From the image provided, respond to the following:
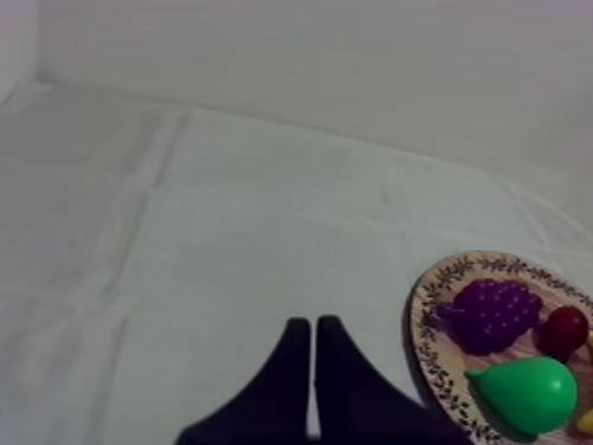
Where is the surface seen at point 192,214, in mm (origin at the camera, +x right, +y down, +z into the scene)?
(-105, -8, 454)

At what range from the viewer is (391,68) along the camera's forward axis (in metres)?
0.65

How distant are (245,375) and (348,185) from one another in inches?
12.69

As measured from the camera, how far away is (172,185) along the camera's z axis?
48.5 cm

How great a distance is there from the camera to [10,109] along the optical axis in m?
0.53

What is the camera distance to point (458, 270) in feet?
1.55

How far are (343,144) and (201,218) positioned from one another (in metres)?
0.30

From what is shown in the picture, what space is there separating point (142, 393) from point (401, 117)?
561mm

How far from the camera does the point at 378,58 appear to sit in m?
0.64

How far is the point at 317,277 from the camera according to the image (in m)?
0.42

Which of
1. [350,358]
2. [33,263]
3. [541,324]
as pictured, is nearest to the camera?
[350,358]

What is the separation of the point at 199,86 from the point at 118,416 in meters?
0.50

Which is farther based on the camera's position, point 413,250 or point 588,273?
point 588,273

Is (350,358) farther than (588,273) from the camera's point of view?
No

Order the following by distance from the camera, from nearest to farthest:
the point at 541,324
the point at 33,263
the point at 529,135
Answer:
the point at 33,263
the point at 541,324
the point at 529,135

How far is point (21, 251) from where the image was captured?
1.154 ft

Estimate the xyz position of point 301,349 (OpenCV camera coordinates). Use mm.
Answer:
(1, 28, 100)

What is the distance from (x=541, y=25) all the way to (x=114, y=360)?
2.404 feet

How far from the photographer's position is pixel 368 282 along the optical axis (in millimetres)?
440

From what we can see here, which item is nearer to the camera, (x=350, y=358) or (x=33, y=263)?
(x=350, y=358)

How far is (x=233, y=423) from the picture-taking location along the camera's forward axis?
6.8cm

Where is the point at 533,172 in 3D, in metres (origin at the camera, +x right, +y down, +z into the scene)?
(0.427, -0.092, 0.746)

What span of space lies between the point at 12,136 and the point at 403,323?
499 millimetres
